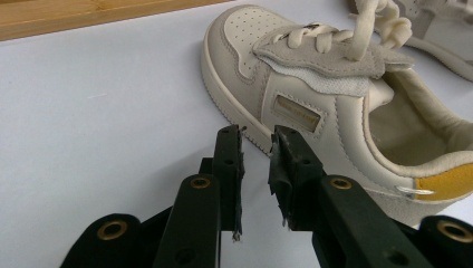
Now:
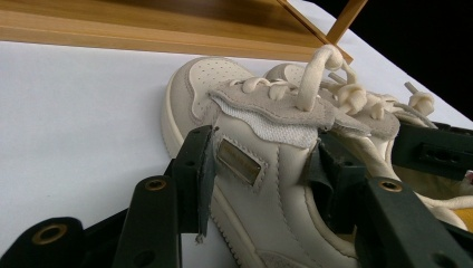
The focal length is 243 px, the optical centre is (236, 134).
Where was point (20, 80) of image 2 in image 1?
[157, 52]
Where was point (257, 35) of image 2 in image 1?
out of view
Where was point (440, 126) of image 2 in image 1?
moved
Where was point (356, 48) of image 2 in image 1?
out of view
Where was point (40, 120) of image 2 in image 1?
[189, 80]
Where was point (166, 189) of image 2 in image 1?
on the gripper
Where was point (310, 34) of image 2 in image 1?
out of view
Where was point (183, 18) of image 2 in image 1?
out of view
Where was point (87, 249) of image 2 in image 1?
on the gripper
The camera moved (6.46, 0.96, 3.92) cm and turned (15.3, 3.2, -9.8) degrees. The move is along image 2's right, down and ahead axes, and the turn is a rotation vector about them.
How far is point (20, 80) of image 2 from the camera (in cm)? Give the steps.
Match in image 1: (157, 52)
Lens distortion: small
With the camera's turn undone = (157, 52) rotated by (-15.3, -3.2, 9.8) degrees = (156, 106)
Parallax in x = 156 - 20 = 136 px
Pixels from centre = 156 - 236 = -80 px
Depth = (focal length · move right - pixels from centre · move ahead) / parallax = (243 · 6.46 - (-80) · 3.92) / 136 = (1569.78 - (-313.6)) / 136 = 1883.38 / 136 = 13.8 cm
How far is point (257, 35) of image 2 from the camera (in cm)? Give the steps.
Match in image 1: out of view, so can't triangulate
Estimated depth ≈ 28.9 cm
